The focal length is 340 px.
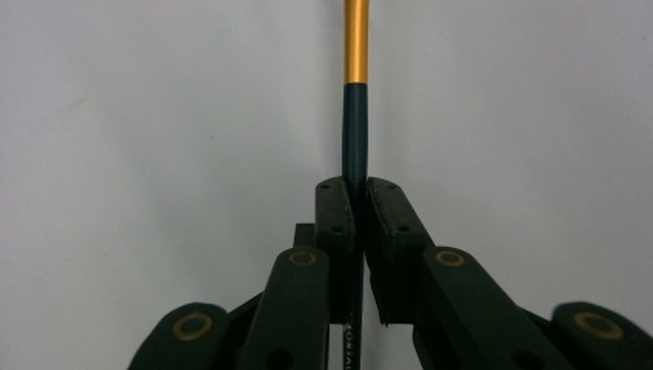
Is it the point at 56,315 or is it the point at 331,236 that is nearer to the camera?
the point at 331,236

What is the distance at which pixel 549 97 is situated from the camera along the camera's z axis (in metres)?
0.122

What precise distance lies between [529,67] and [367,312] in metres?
0.105

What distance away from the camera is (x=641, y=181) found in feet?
0.394

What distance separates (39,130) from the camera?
12.4 centimetres

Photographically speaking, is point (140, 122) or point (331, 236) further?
point (140, 122)

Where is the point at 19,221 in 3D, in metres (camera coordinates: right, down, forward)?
(-0.114, 0.013, 0.124)

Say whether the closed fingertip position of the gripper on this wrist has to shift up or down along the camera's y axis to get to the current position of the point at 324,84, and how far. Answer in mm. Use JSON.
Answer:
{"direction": "up", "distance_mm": 46}

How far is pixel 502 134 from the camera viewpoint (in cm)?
12.2

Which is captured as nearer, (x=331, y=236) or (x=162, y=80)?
(x=331, y=236)

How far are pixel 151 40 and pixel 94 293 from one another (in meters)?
0.097

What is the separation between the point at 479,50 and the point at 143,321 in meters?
0.160

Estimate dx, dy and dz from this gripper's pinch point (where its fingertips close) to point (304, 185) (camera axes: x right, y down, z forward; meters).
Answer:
(-0.017, -0.008, 0.010)

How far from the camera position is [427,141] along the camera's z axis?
0.401 feet

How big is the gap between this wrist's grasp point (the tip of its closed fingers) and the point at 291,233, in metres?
0.025

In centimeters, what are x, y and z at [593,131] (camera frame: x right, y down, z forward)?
(9.8, -2.0, 12.1)

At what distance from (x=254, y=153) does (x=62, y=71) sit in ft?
0.261

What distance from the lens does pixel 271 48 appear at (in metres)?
0.124

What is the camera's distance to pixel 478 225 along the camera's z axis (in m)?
0.121

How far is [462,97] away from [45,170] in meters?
0.157

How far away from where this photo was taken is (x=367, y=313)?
0.103 m

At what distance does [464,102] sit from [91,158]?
0.140m

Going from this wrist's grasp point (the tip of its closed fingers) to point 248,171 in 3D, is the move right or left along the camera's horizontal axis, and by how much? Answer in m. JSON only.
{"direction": "left", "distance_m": 0.037}

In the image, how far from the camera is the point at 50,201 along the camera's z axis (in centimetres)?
12.4

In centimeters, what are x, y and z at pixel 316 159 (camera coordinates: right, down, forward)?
(-0.3, -1.0, 12.3)
